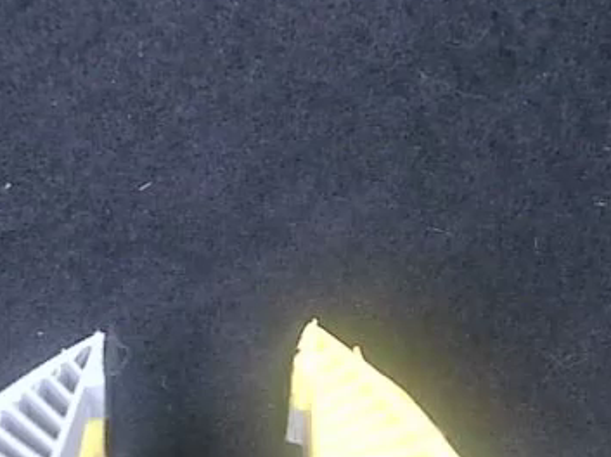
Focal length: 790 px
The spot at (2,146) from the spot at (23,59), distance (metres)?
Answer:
0.017m
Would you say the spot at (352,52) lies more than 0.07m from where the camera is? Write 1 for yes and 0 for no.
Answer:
1
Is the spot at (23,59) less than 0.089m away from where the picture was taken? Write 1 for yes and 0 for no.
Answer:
0
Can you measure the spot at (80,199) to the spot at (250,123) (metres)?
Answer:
0.038m
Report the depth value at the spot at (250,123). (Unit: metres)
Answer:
0.161m
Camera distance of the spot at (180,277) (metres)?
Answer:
0.157m
